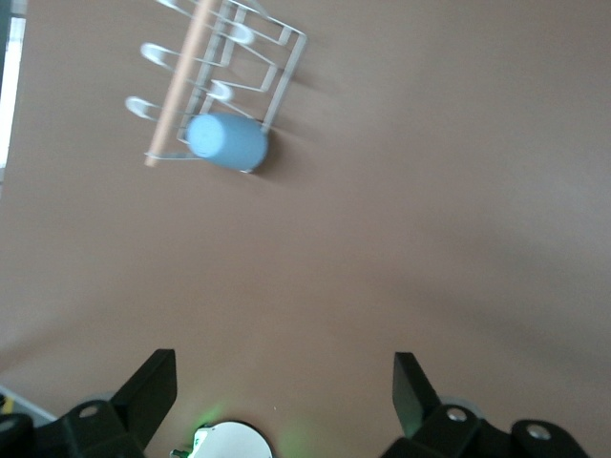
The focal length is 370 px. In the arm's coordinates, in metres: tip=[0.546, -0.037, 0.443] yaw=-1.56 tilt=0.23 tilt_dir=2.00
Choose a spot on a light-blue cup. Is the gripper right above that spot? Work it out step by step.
Light-blue cup: at (230, 140)
Going straight down, the gripper lands at: (358, 222)
Gap right in the image ≈ -0.150 m
Gap up in the image ≈ 0.124 m
Image right, in the arm's axes = (cos(yaw), sin(yaw)) = (cos(-1.56), sin(-1.56)) = (0.011, -1.000)
Image up, in the arm's axes = (-sin(yaw), cos(yaw)) = (1.000, 0.011)
Move = gap right · image right + gap up · image up = -0.150 · (0.011, -1.000) + 0.124 · (1.000, 0.011) = (0.122, 0.151) m
New position = tip + move = (0.546, -0.037) + (0.122, 0.151) = (0.668, 0.114) m
Distance to move = √(0.122² + 0.151²) = 0.194 m
Lined up (within 0.02 m)? 0.194 ≥ 0.02, so no
